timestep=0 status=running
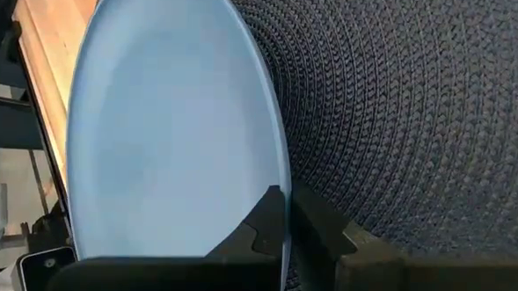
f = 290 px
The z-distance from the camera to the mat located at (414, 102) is 13.2 cm.
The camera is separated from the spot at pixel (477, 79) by 11.9 cm.
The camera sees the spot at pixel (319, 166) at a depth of 15.6 cm.
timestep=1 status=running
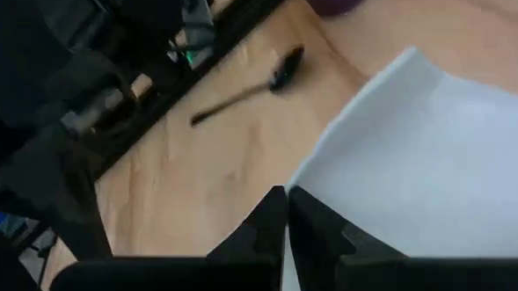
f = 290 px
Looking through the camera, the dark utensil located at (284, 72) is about 26.1 cm away.
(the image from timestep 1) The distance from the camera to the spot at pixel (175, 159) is 34.1 cm.
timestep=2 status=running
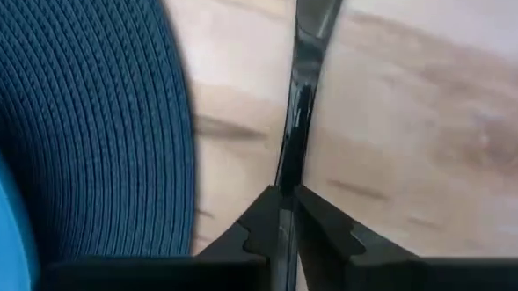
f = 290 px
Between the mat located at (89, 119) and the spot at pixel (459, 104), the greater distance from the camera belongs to the mat located at (89, 119).
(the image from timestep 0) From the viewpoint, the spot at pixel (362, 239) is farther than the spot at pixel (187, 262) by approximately 3.0 cm.
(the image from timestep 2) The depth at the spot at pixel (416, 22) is 10.0 cm.
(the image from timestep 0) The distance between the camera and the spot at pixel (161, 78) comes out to 17.4 cm.
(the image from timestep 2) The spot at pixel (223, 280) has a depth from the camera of 3.5 cm.
